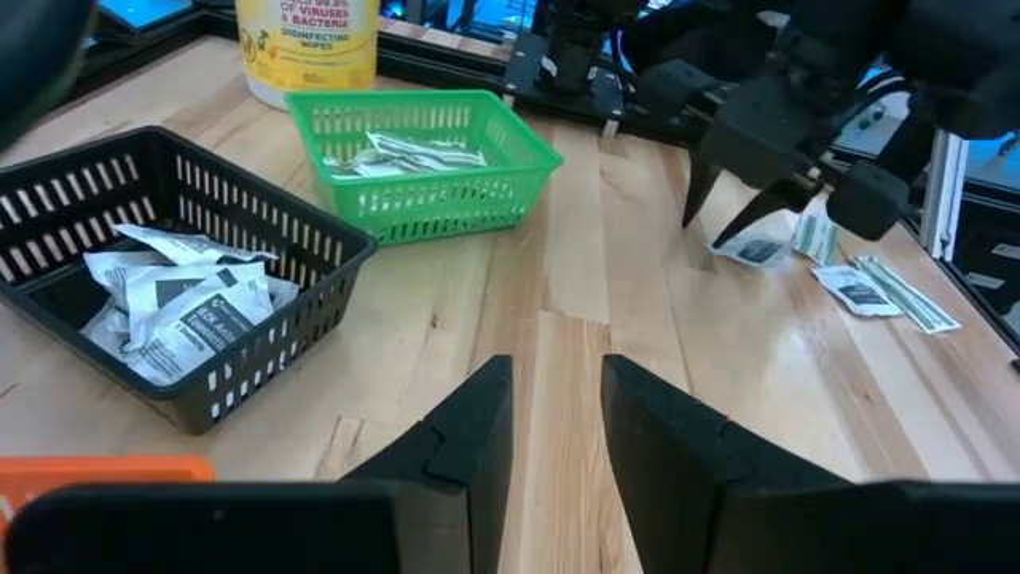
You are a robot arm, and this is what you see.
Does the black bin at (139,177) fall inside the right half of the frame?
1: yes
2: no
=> 2
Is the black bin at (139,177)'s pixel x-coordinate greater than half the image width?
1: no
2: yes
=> 1
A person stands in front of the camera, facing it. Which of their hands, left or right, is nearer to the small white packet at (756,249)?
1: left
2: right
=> 1
